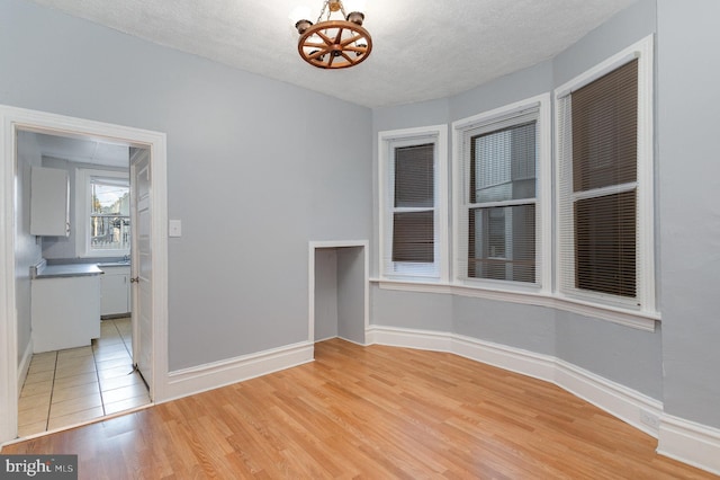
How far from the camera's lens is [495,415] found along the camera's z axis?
8.40 ft

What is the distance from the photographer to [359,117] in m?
4.19

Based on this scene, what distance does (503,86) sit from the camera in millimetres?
3473

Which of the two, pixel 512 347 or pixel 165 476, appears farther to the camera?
pixel 512 347

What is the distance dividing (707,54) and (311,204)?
311 cm

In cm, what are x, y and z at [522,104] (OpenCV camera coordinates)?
(153, -128, 331)

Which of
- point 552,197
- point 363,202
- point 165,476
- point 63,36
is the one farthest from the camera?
point 363,202

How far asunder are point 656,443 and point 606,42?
274cm

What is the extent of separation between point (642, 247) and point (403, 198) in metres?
2.40

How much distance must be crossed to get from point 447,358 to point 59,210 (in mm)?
5260

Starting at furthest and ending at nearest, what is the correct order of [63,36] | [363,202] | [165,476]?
1. [363,202]
2. [63,36]
3. [165,476]

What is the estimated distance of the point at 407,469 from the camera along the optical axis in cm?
197

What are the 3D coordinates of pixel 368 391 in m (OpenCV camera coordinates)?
(0.07, 1.28, 2.97)

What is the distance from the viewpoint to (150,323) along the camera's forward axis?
300 cm

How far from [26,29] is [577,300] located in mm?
4399

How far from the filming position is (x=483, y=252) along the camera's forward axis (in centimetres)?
371

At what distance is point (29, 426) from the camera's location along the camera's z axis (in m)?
2.41

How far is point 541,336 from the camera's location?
10.6ft

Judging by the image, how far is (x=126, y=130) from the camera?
8.68 ft

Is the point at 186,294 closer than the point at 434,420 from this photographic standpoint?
No

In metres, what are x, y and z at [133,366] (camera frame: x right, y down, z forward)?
(-2.34, 1.31, 3.62)

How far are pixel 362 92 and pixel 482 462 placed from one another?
3452 millimetres

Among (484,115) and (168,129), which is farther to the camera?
(484,115)
